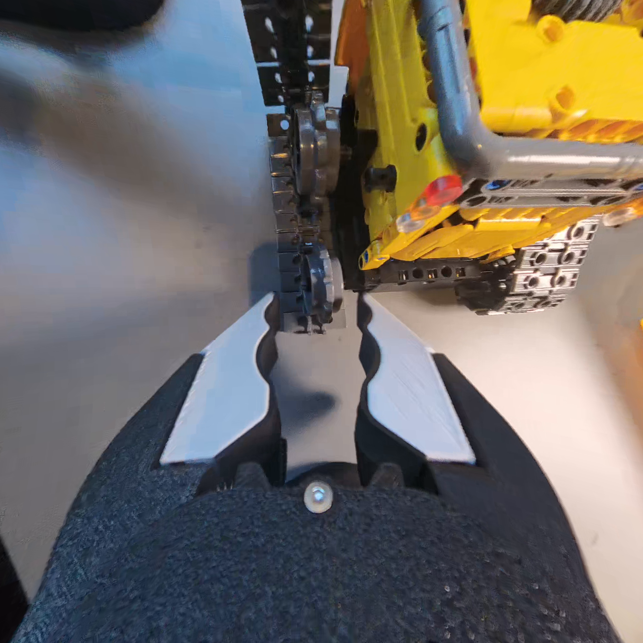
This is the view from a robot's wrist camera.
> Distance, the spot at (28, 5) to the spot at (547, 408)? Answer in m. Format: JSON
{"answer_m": 0.387}
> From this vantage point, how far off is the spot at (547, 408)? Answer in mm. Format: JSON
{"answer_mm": 181}
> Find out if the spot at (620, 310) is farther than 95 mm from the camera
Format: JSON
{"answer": true}
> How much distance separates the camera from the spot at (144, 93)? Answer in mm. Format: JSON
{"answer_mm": 161}
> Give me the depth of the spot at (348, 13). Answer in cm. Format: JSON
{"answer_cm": 9.6}
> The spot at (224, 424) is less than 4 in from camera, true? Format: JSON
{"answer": true}
